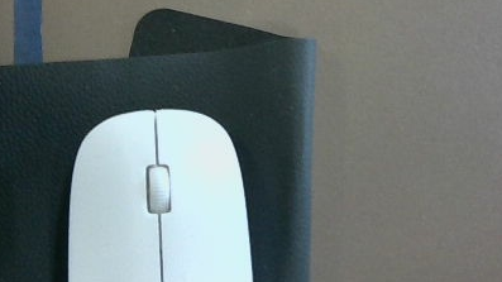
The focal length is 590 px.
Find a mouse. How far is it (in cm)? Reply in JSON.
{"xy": [158, 237], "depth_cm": 19.3}
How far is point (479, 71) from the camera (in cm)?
23.8
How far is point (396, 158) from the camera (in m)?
0.23
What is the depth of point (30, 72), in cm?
21.1
